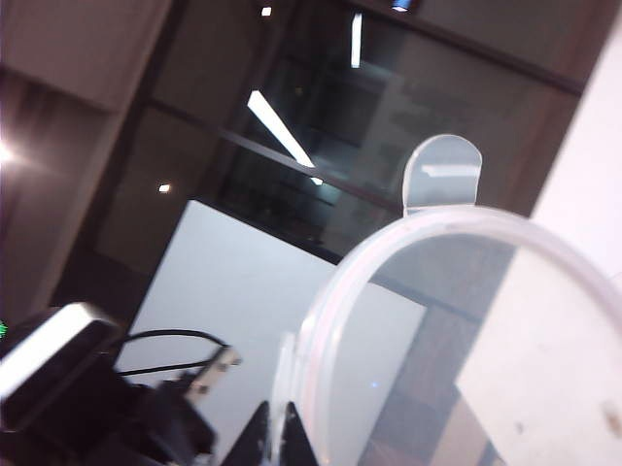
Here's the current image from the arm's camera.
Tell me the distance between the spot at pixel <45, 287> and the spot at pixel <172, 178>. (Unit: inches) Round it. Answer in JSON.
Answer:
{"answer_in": 36}
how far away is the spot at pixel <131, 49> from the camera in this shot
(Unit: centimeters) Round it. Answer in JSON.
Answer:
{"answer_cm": 231}
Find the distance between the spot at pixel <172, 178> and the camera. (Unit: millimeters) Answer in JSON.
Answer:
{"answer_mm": 2715}
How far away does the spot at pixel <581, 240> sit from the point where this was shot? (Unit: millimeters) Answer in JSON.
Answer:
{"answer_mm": 524}
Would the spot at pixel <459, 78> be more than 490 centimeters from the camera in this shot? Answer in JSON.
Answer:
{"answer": false}
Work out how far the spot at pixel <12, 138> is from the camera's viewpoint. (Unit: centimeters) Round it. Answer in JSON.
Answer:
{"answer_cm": 241}
